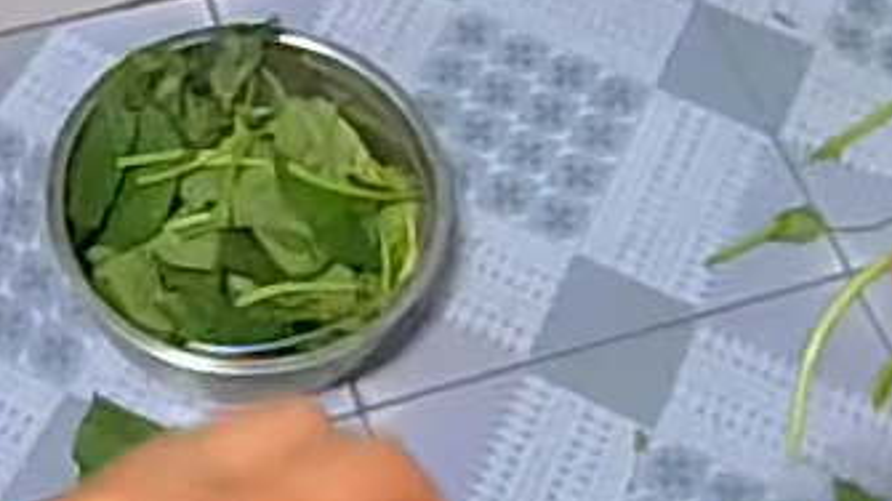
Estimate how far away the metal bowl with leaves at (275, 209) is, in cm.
84.4
